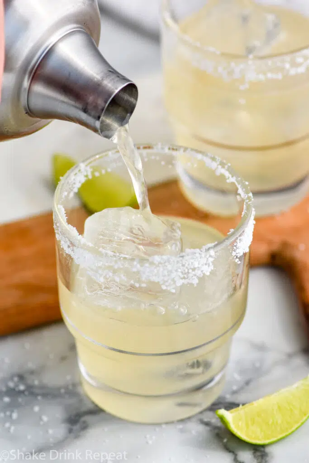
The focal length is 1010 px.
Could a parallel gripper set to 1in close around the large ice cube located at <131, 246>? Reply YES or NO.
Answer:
NO.
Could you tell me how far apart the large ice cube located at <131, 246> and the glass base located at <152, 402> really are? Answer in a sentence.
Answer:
I'd say 2.9in.
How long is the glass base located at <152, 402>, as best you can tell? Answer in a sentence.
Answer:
That's around 2.2in.
